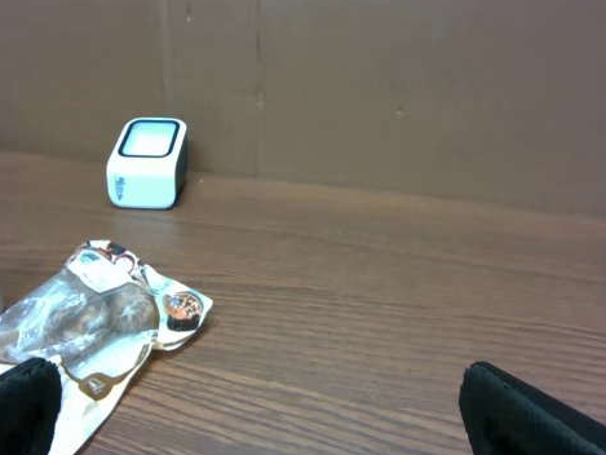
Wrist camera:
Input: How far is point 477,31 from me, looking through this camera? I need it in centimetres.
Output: 51.0
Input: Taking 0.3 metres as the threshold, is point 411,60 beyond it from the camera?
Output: Yep
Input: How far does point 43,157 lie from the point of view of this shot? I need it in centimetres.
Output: 67.6
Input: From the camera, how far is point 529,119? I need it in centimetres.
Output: 54.7
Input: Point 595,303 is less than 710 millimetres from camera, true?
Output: Yep
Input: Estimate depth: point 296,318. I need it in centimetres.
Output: 37.3
